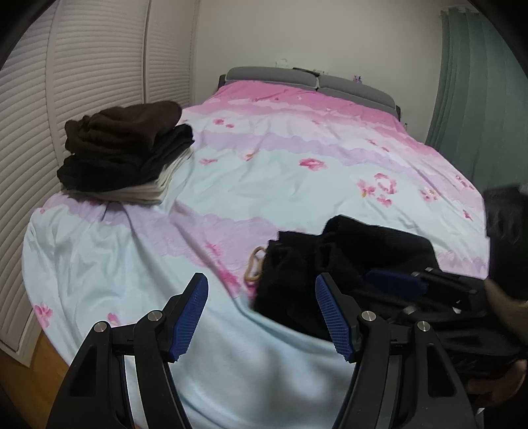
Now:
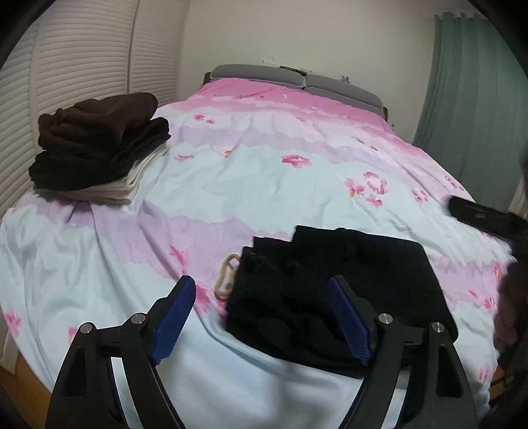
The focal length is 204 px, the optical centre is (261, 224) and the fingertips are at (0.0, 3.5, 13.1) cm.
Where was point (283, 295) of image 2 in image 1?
[306, 282]
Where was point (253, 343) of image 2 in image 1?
[279, 321]
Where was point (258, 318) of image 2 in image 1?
[285, 301]
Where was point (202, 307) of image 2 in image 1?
[235, 291]
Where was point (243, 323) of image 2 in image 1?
[271, 304]
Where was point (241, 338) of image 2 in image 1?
[269, 317]
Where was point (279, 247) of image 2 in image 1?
[301, 239]
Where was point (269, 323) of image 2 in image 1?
[295, 306]
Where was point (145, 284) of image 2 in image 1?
[183, 274]
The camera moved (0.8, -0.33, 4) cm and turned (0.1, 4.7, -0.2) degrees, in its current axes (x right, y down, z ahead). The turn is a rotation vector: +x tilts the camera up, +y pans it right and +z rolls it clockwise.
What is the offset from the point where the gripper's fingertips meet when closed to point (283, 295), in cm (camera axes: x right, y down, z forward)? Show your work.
In image 1: (306, 282)
Lens distortion: too large to triangulate
Depth by eye ≈ 14.1 cm
Right of the camera ≈ 1.6 cm
Down from the camera ≈ 5.2 cm
From the fingertips = (right, down, depth) - fingertips = (1.6, 5.2, 14.1) - (0.0, 3.5, 13.1) = (1.6, 1.7, 1.0) cm
Is that point where the fingertips would close? no
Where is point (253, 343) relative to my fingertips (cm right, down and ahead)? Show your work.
In image 1: (279, 321)
Lens distortion: too large to triangulate
Depth by eye ≈ 13.8 cm
Right of the camera ≈ -0.6 cm
Down from the camera ≈ 9.2 cm
From the fingertips = (right, down, depth) - fingertips = (-0.6, 9.2, 13.8) - (0.0, 3.5, 13.1) = (-0.6, 5.7, 0.7) cm
Is that point where the fingertips would close? no
